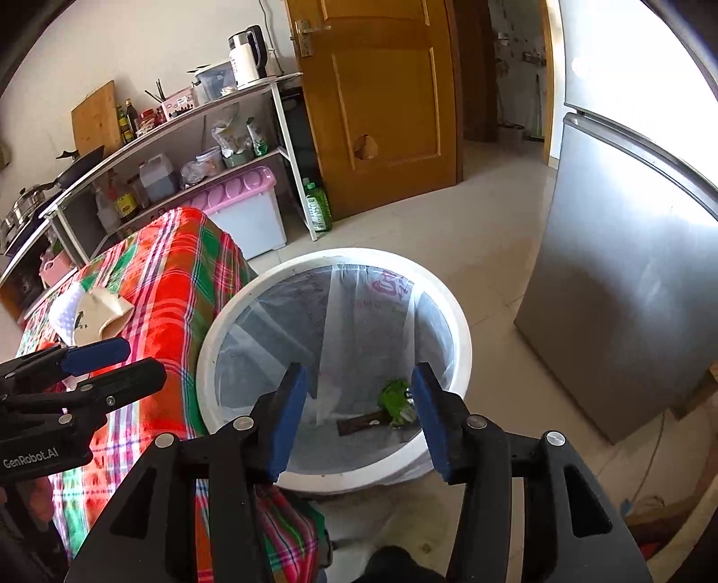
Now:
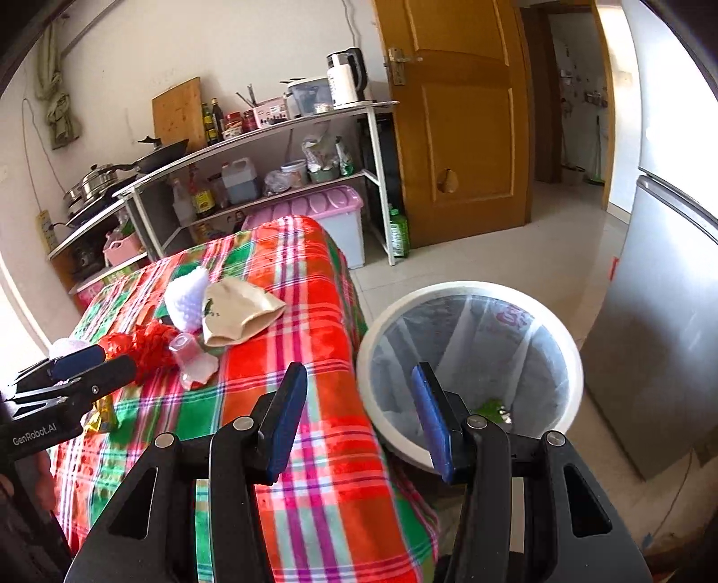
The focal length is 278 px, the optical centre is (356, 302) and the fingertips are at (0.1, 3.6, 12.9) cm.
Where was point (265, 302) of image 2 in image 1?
[117, 306]
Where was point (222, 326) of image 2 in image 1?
[89, 337]
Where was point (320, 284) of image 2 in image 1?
[172, 279]
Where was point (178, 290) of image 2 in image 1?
[59, 307]
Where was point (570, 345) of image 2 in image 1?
[455, 311]
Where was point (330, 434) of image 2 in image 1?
[143, 437]
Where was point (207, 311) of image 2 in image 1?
[77, 324]
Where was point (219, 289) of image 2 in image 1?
[89, 301]
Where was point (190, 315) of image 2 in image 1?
[70, 331]
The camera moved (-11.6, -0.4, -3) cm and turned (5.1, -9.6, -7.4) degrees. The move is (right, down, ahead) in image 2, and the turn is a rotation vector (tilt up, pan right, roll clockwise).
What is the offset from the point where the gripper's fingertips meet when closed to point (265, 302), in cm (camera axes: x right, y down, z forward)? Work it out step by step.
In image 1: (117, 306)
Lens distortion: too large to triangulate
Depth ≈ 27.6 cm
Right of the camera ≈ -9.4 cm
Down from the camera ≈ 0.0 cm
Offset = (right, down, depth) - fingertips = (-9.4, 0.0, 27.6) - (0.1, 3.6, 12.9) = (-9.5, -3.6, 14.7) cm
If I closed now, would that point be between the fingertips? no
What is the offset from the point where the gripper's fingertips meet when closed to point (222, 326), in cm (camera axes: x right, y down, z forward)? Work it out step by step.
In image 1: (89, 337)
Lens distortion: too large to triangulate
Depth ≈ 25.4 cm
Right of the camera ≈ -13.4 cm
Down from the camera ≈ 2.5 cm
Offset = (right, down, depth) - fingertips = (-13.4, 2.5, 25.4) - (0.1, 3.6, 12.9) = (-13.5, -1.1, 12.5) cm
If I closed now, would that point be between the fingertips? no
